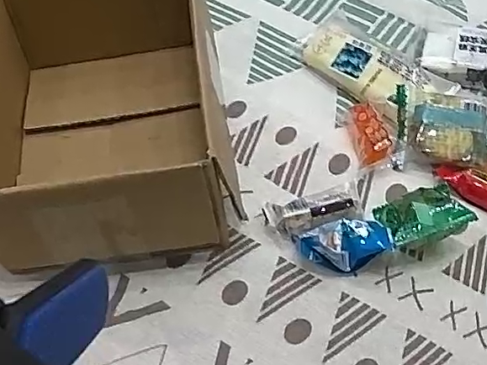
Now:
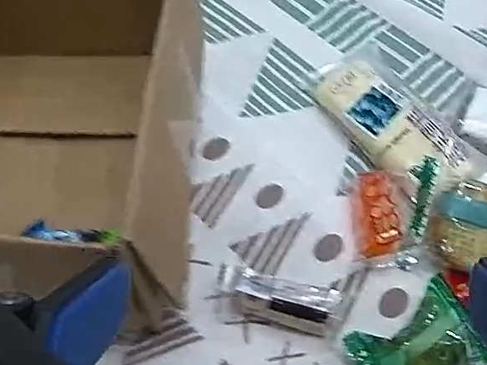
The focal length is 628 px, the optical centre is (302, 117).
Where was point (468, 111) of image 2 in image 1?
[424, 51]
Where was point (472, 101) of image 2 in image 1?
[425, 43]
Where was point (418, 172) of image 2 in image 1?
[394, 99]
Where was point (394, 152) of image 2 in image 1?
[372, 88]
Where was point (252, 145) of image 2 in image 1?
[263, 103]
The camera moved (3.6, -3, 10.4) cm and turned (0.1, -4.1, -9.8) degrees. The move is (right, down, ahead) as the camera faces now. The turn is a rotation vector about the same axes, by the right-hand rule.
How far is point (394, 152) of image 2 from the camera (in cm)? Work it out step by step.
Same point in image 1: (372, 88)
Lens distortion: small
Without the rotation = (372, 88) rotated by (-0.1, 4.1, 9.8) degrees = (422, 105)
Disparity in y = 105 - 152 = -47 px
Pixels from centre = 105 - 117 = -12 px
Depth = (focal length * move down - pixels from centre * move ahead) / disparity = (628 * (-3) - (-12) * 10.4) / (-47) = (-1884 - (-124.8)) / (-47) = -1759.2 / (-47) = 37.4 cm
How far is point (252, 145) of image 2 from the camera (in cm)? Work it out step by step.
Same point in image 1: (263, 103)
Lens distortion: small
Without the rotation = (263, 103) rotated by (-0.1, 4.1, 9.8) degrees = (311, 102)
Disparity in x = 311 - 252 = 59 px
Pixels from centre = 311 - 302 = 9 px
Depth = (focal length * move right - pixels from centre * move ahead) / disparity = (628 * 3.6 - 9 * 10.4) / 59 = (2260.8 - 93.6) / 59 = 2167.2 / 59 = 36.7 cm
